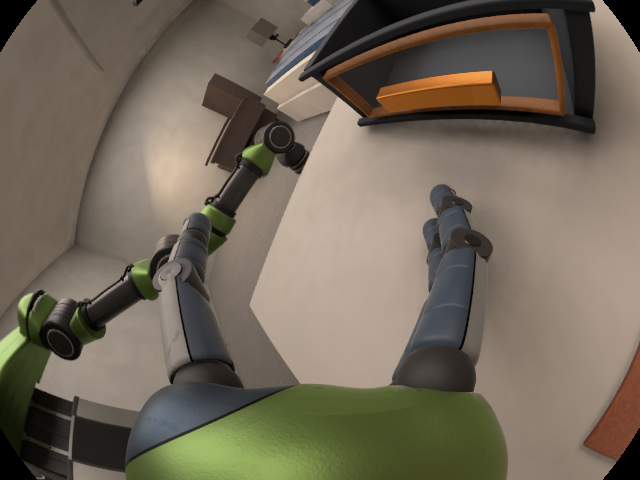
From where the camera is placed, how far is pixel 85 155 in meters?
1.730

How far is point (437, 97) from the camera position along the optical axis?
0.107m

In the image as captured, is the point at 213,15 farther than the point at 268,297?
Yes

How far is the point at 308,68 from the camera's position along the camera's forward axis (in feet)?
0.524

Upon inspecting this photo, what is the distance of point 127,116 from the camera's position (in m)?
2.138

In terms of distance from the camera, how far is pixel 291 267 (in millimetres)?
257

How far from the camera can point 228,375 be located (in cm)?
4.9

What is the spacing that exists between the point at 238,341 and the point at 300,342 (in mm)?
2317

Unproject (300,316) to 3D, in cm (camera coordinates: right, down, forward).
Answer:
(-2.0, 7.8, 22.0)

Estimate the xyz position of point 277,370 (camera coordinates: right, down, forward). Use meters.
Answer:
(-0.326, 1.000, 1.491)

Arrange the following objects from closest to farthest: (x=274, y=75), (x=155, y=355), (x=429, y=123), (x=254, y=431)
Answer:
(x=254, y=431) < (x=429, y=123) < (x=155, y=355) < (x=274, y=75)

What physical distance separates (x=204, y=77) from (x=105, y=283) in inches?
135.09

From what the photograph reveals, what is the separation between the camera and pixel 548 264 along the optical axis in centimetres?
7.5

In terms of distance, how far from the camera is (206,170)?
3.175m

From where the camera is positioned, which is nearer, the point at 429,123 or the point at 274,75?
the point at 429,123

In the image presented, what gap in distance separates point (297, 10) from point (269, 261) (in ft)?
13.718

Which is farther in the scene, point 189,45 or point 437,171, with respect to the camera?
point 189,45

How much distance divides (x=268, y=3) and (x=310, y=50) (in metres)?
2.632

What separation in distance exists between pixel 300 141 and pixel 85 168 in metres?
3.299

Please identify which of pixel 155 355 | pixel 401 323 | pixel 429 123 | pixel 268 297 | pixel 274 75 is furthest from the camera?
pixel 274 75

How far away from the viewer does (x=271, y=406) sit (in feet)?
0.097

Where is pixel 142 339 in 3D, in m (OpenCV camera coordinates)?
(-1.832, 1.027, 1.631)

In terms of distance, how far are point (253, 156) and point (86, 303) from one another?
0.503 m
